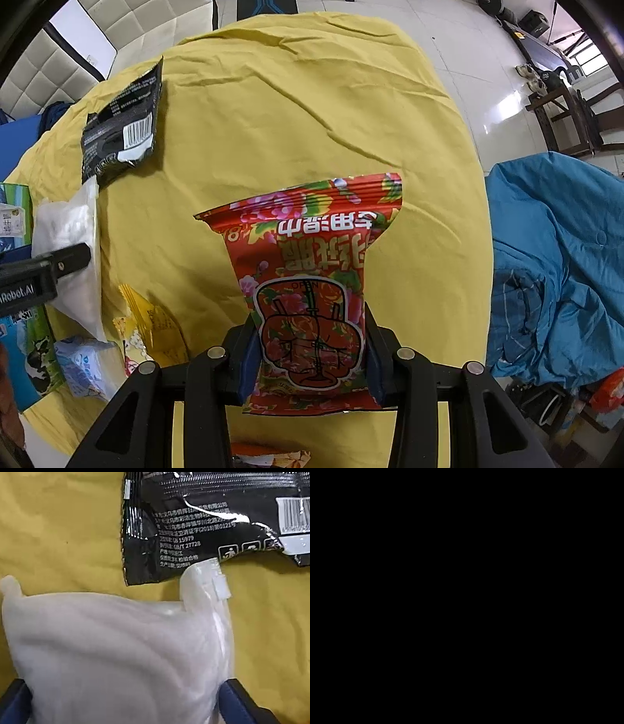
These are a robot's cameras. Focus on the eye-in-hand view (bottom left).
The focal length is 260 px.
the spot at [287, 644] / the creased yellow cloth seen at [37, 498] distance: 13 centimeters
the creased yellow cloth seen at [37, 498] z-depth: 10 centimeters
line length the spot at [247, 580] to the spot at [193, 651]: 4 centimeters
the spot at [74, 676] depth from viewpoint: 9 centimeters
